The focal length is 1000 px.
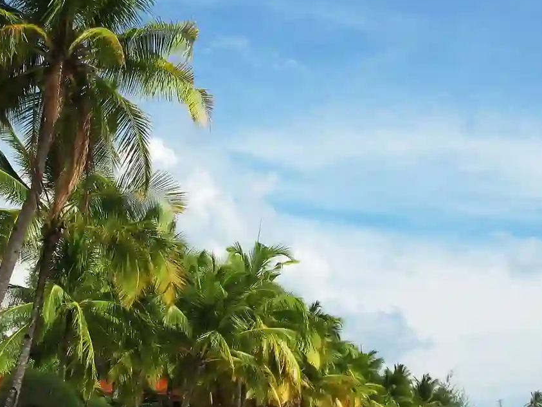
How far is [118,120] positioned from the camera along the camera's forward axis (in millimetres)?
18052

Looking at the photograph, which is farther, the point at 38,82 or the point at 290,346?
the point at 290,346

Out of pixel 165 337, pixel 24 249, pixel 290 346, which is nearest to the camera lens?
pixel 24 249

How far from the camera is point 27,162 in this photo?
20377 mm

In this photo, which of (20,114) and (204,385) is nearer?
(20,114)

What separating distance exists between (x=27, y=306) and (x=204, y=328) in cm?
548

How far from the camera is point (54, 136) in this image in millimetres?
18318

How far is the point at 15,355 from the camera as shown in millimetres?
26424

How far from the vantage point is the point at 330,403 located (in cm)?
4175

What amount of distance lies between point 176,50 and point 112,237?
14.9 feet

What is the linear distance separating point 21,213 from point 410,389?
5642cm

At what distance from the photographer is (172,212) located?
21.6 m

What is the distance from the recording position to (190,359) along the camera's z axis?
29.7 m

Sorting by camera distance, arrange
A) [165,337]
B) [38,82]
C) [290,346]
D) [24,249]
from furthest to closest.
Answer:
[290,346], [165,337], [24,249], [38,82]

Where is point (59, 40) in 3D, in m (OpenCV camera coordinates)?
(-3.74, -2.87, 17.55)

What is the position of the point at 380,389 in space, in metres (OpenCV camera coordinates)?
(6.88, 11.65, 63.31)

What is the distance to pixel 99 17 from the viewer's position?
699 inches

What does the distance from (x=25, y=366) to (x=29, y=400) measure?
11.9ft

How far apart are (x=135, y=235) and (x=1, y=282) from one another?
13.5 feet

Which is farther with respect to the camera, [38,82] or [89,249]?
[89,249]

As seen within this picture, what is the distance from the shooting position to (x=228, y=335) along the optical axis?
29.6 m

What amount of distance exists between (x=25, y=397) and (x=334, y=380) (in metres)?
20.6

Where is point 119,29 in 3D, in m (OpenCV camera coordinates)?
(-2.75, -3.15, 18.03)
